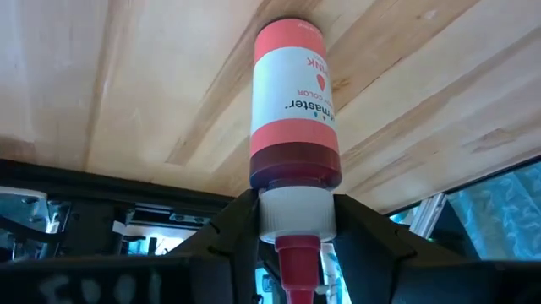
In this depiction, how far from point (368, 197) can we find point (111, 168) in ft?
0.93

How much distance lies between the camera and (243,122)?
19.4 cm

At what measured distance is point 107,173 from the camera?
0.24 m

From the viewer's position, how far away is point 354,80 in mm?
166

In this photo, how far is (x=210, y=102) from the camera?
0.17 m

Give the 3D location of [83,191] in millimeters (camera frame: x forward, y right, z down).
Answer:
(232, -162, 31)

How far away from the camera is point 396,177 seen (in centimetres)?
29.6

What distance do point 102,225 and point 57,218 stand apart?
1.60 inches

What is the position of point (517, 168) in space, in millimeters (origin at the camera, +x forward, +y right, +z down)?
(297, 269, 15)

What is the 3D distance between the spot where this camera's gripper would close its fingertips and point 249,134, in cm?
10.7

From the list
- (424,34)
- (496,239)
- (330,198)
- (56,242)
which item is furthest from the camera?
(496,239)

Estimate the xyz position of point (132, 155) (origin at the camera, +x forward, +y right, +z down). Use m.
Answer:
(0.221, -0.114, 0.001)

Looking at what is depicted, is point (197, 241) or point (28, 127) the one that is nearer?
point (197, 241)

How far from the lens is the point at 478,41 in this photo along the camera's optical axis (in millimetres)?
147

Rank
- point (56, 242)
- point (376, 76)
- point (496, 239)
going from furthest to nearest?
1. point (496, 239)
2. point (56, 242)
3. point (376, 76)

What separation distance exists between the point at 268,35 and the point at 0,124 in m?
0.19

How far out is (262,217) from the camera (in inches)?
3.60

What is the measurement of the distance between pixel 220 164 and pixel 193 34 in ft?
0.43

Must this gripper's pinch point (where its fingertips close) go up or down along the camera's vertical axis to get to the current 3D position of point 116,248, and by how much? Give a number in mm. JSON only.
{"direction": "down", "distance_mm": 66}

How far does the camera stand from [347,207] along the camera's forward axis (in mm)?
89

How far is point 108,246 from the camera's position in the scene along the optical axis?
0.23 meters

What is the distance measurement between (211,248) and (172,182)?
22.4 cm

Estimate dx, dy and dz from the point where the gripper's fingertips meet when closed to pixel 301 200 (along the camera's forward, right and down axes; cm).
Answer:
(-2.0, -0.1, -0.4)

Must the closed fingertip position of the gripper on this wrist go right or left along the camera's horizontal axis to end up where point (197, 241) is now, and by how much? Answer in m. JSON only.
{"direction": "left", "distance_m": 0.028}

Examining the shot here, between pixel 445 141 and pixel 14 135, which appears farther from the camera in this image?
pixel 445 141

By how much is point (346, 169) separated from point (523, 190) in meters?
1.99

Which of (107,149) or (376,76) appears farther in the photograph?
(107,149)
